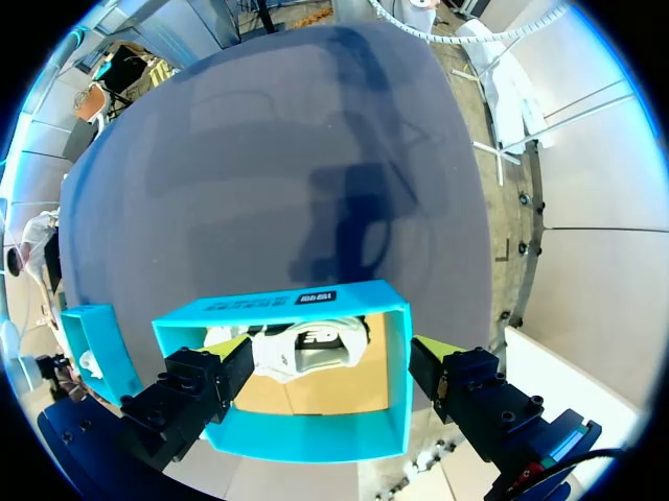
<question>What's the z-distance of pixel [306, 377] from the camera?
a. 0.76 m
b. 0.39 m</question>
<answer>b. 0.39 m</answer>
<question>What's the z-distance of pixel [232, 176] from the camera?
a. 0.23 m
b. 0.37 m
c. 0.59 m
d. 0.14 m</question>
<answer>b. 0.37 m</answer>
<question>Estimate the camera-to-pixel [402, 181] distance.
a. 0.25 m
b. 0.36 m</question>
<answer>b. 0.36 m</answer>
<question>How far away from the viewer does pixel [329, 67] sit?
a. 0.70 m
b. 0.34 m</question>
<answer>b. 0.34 m</answer>
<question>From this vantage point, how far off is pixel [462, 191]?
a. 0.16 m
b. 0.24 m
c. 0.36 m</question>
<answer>c. 0.36 m</answer>
